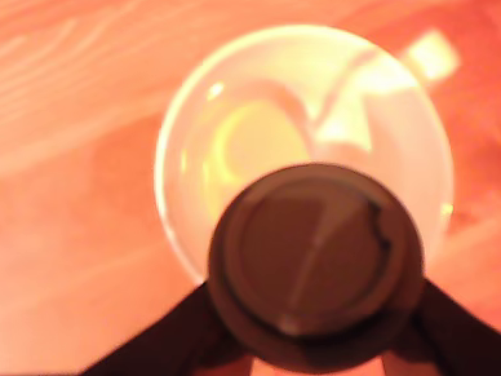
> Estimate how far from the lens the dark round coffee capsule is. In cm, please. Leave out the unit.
9.6
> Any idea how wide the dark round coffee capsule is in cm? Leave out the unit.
3.5
